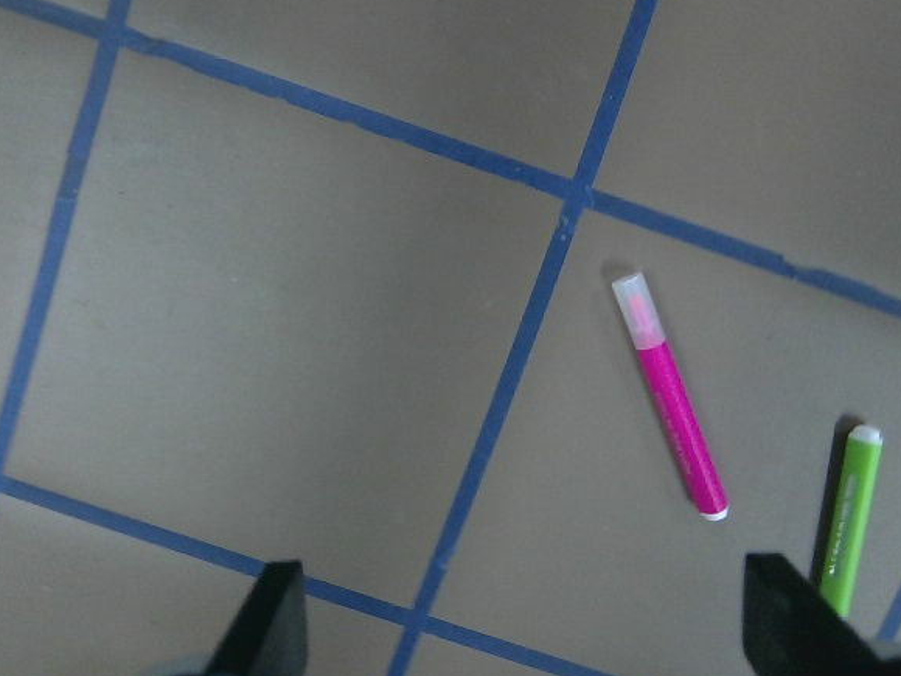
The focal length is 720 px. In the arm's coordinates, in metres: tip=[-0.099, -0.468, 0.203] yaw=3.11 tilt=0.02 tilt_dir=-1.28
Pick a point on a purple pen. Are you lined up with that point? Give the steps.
Purple pen: pixel (634, 296)
Where the gripper would land: (493, 389)
Offset right in the image ≈ 0.069 m
Offset up in the image ≈ 0.047 m
Image right, in the arm's axes = (cos(yaw), sin(yaw)) = (cos(3.11), sin(3.11)) = (-1.000, 0.032)
Image up, in the arm's axes = (-sin(yaw), cos(yaw)) = (-0.032, -1.000)
Move = offset right * image right + offset up * image up = 0.069 * (-1.000, 0.032) + 0.047 * (-0.032, -1.000) = (-0.071, -0.045) m
New position = tip + move = (-0.099, -0.468) + (-0.071, -0.045) = (-0.170, -0.513) m
Distance to move = sqrt((-0.071)^2 + (-0.045)^2) = 0.084 m
Lined up (within 0.02 m)? 0.084 >= 0.02, so no
